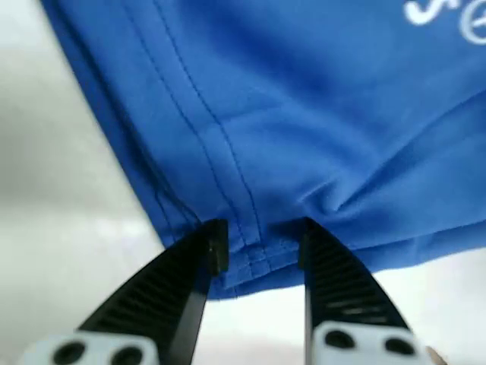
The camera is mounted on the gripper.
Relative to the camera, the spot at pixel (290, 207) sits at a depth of 0.128 m.
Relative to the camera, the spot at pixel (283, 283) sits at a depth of 0.143 m.
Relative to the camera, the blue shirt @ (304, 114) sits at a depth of 0.111 m.
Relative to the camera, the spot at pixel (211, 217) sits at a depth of 0.127 m.
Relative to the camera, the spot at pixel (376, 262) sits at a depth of 0.143 m.
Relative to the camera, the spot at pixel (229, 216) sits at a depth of 0.128 m.
